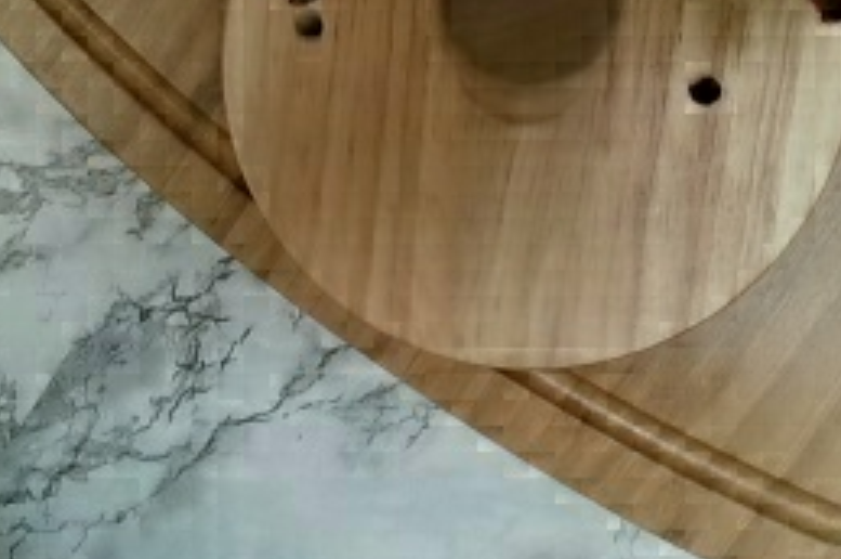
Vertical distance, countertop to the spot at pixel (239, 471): 0 millimeters
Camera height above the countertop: 270 millimeters
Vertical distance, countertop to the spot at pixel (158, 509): 0 millimeters
